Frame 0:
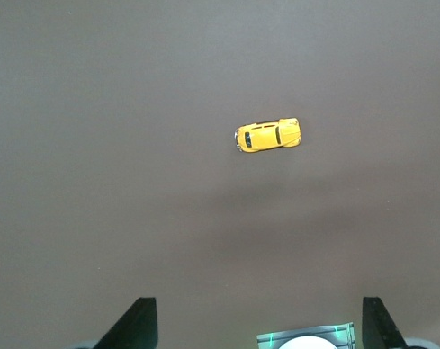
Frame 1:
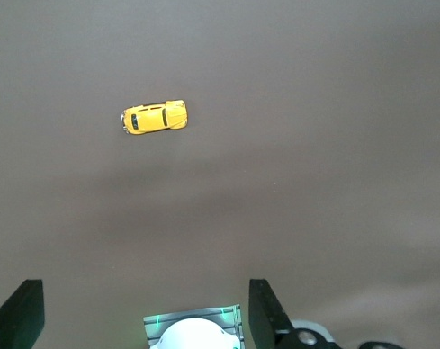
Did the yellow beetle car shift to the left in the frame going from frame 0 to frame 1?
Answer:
yes
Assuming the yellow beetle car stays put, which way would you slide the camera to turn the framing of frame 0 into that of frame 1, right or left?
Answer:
right
